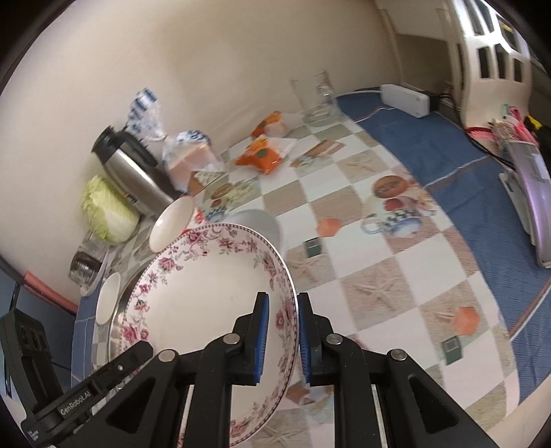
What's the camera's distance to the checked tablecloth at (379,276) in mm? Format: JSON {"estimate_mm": 200}
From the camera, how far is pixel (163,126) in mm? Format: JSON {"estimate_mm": 350}
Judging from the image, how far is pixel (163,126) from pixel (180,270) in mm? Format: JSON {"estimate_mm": 350}
